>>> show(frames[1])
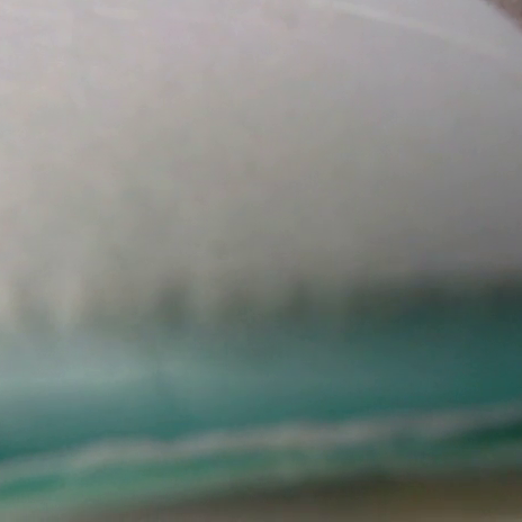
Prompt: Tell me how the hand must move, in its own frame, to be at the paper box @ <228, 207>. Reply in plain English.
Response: 0.1 cm left, 3.2 cm up and 4.2 cm forward, gripper frame.

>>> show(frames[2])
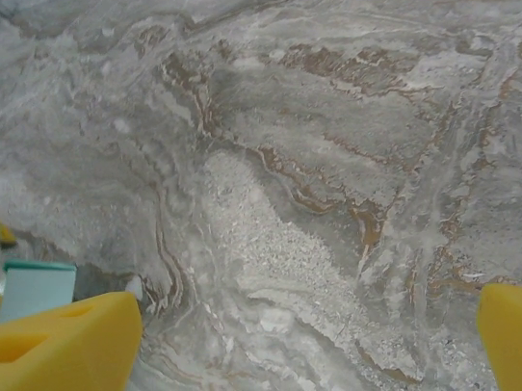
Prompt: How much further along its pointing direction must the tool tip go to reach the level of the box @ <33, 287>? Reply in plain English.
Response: 12.0 cm in the pointing direction.

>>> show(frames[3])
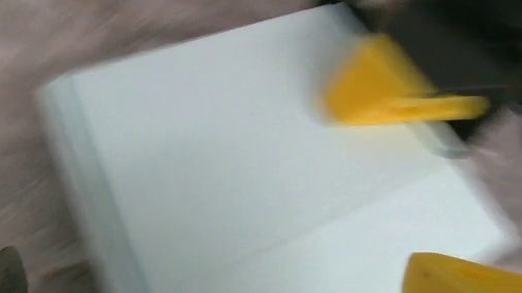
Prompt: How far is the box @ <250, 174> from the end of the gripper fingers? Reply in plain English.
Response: About 7.4 cm from the box @ <250, 174>.

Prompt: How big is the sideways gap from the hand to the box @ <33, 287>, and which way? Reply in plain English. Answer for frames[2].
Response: Probably 18.0 cm left.

